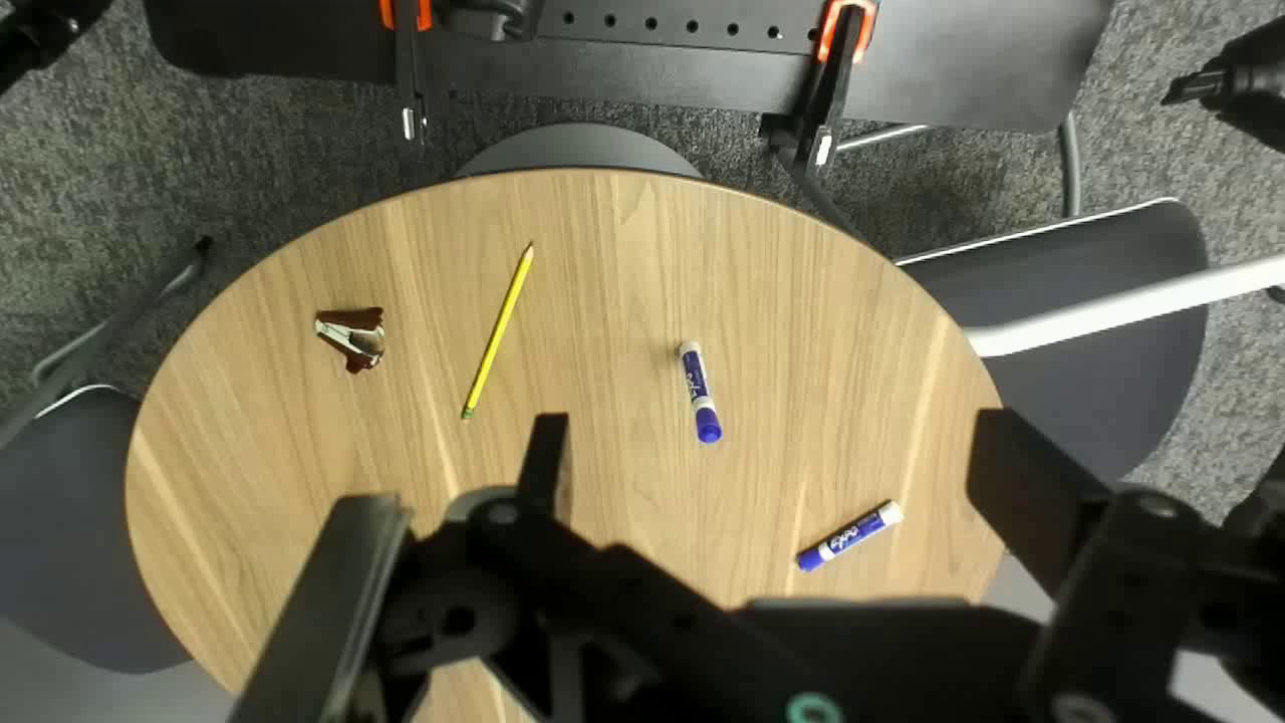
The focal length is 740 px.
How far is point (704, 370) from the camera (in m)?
0.621
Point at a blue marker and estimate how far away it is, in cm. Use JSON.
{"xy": [840, 540], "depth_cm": 76.7}
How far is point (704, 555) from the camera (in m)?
0.788
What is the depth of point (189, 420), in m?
0.641
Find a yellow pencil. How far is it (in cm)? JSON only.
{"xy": [528, 254], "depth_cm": 58.6}
